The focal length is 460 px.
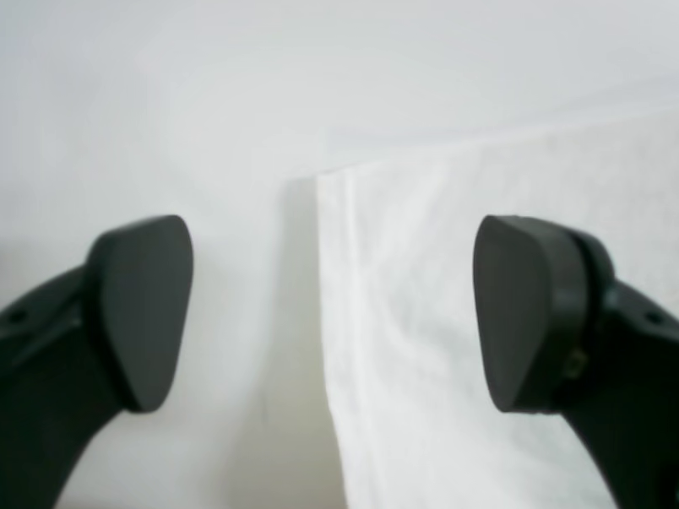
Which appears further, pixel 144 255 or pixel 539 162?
pixel 539 162

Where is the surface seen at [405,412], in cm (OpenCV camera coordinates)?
(3.0, 7.2, 20.6)

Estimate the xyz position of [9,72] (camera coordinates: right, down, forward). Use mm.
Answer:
(-206, -114, 292)

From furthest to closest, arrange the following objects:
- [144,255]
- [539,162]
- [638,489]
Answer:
[539,162], [144,255], [638,489]

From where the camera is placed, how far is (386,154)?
220 mm

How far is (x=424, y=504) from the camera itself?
0.200m

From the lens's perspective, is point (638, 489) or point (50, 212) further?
point (50, 212)

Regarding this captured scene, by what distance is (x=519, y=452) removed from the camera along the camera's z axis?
191 millimetres

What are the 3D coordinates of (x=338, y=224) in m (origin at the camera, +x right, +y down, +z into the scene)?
(-0.001, -0.014, 0.224)

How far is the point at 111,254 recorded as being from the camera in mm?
78

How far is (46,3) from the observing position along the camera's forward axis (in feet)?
0.949

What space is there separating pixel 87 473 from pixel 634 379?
0.901 feet

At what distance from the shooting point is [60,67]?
282 millimetres

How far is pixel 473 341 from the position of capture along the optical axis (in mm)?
199

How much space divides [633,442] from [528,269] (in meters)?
0.031

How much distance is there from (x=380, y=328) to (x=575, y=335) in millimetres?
145

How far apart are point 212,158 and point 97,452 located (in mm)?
171

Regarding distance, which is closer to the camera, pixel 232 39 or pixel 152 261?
pixel 152 261

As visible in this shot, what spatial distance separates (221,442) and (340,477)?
2.50 inches

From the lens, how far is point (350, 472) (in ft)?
0.690

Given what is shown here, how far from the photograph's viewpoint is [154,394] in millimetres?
90

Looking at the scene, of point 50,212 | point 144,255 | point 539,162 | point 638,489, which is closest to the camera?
point 638,489

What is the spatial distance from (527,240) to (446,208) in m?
0.131
